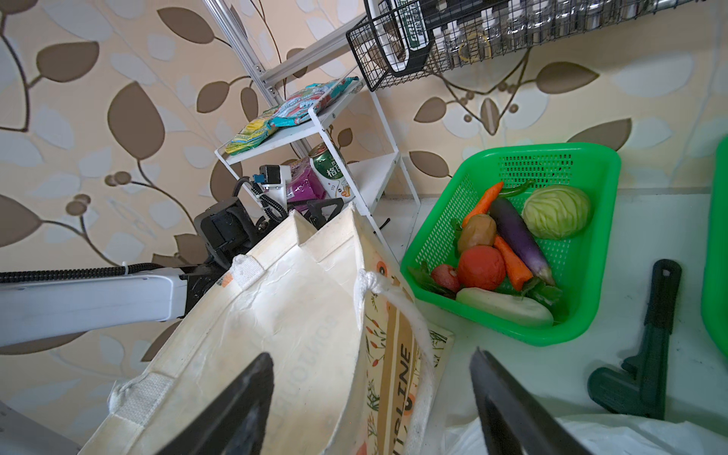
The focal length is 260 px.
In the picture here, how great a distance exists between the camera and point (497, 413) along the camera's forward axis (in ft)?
0.219

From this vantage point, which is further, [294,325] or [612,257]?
[612,257]

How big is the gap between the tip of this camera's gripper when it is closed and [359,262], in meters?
0.163

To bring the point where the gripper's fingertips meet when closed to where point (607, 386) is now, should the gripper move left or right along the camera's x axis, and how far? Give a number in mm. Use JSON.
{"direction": "right", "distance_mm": 267}

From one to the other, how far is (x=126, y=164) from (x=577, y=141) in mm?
927

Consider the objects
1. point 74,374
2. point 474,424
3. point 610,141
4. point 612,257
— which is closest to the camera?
point 474,424

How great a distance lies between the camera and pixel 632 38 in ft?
1.184

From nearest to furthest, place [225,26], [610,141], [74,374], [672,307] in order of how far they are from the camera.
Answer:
[672,307], [610,141], [74,374], [225,26]

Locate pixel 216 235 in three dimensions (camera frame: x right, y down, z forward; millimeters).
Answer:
(-229, 20, 372)

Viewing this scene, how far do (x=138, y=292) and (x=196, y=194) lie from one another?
41.7cm

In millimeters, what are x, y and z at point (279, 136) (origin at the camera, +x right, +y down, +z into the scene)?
(-173, -147, 470)

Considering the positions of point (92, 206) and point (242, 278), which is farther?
point (92, 206)

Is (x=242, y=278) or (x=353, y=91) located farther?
(x=353, y=91)

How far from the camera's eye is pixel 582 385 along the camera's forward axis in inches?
12.31

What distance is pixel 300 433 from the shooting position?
0.348 m

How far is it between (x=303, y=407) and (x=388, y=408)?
0.207 metres

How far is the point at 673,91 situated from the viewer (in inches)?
14.75

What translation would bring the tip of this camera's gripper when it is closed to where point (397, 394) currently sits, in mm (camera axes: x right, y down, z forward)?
(23, 96, 135)

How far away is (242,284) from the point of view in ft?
1.063

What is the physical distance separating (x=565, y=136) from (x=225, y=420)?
613 mm

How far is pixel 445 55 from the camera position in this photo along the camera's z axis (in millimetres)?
348

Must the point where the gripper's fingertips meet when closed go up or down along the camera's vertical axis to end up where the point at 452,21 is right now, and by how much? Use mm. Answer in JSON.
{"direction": "up", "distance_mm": 283}

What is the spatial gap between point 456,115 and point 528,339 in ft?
1.430

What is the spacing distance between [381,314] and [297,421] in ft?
0.830

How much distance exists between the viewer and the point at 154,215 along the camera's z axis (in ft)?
1.951

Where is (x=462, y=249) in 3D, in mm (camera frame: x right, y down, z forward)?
(170, 51, 487)

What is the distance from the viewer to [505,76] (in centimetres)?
46.7
